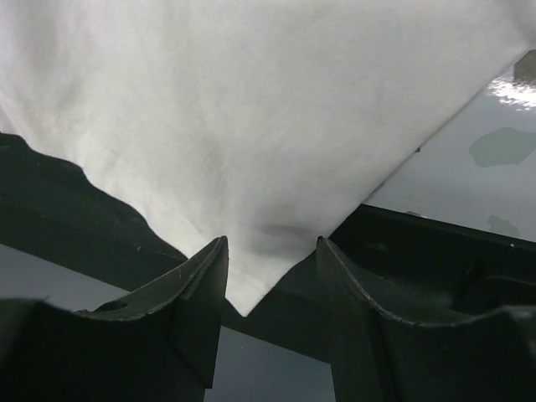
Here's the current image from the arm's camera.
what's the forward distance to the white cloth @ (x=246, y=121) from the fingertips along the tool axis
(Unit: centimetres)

Around 3.8 cm.

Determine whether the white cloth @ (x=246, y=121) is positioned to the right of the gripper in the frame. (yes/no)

No.

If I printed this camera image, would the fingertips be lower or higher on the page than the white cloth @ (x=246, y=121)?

Lower.

